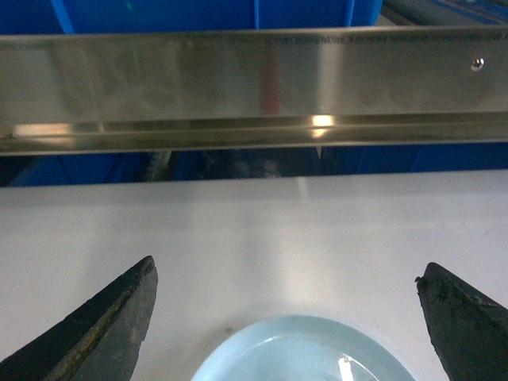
Q1. How far is the pale-blue plate at (262, 361) from my fingertips? In inches, please.
A1. ~6.9 inches

